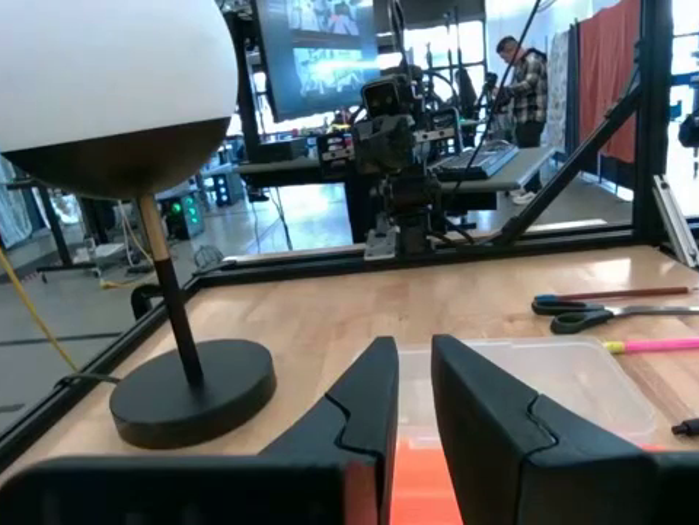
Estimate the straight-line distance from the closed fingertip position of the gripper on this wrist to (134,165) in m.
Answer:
0.304

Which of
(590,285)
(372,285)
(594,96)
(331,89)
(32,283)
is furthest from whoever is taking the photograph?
(32,283)

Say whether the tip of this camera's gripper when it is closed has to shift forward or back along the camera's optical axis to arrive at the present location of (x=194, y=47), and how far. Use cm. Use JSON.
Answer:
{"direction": "forward", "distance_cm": 22.5}

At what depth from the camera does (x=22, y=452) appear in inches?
16.69

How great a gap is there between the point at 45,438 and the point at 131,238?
366.4 cm

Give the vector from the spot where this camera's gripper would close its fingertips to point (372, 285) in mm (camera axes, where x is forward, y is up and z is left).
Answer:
(606, -14, -21)

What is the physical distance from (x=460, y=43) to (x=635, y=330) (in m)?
3.882

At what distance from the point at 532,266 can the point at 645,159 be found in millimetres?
233

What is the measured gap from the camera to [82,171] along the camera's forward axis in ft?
1.102

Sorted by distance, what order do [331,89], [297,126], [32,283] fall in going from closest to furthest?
[297,126]
[331,89]
[32,283]

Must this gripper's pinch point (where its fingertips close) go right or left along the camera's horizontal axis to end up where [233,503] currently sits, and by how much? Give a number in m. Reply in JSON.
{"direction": "left", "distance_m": 0.023}

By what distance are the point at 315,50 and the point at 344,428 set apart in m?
1.429

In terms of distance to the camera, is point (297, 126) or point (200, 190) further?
point (200, 190)

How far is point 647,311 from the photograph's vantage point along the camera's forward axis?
51.1cm

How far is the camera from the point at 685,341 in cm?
44.2

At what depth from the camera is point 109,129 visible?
315mm

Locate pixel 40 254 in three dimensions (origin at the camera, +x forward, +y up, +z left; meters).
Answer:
(4.312, 0.072, 2.781)

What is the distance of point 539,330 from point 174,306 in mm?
379

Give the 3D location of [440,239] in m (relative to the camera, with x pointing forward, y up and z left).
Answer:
(0.792, 0.038, -0.154)

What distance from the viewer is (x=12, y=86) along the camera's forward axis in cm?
30.1

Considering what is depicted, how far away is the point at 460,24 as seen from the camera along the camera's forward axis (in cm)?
377.2

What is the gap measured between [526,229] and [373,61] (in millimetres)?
1139

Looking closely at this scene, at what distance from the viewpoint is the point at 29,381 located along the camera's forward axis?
235.2 centimetres

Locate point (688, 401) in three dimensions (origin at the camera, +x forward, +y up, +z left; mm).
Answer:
(363, -111, -271)

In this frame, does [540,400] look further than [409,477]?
No

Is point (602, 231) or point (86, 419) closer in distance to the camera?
point (86, 419)

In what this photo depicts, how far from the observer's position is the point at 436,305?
24.08 inches
